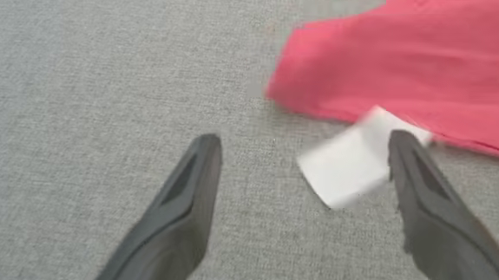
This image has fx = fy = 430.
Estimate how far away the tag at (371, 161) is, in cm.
19.9
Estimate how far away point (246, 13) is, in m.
0.258
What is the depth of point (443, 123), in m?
0.198
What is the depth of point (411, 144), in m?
0.098
